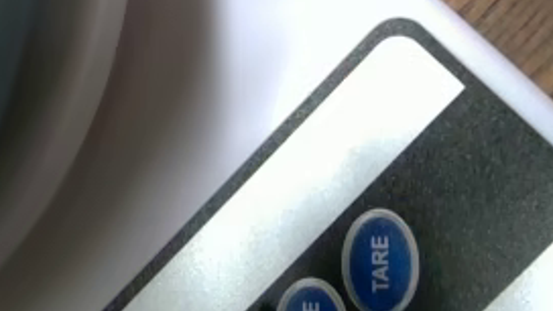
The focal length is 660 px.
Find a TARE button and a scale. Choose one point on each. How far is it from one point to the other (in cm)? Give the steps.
TARE button: at (379, 257), depth ≈ 9.6 cm
Scale: at (316, 118), depth ≈ 9.9 cm
Gap across the image ≈ 2.2 cm
Depth gap = 9.9 − 9.6 = 0.3 cm
Straight-line distance = √(gap across the image² + depth gap²) = √(2.2² + 0.3²) = 2.2 cm
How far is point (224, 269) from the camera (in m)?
0.099
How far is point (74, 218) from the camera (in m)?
0.103
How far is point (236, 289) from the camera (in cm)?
9.9
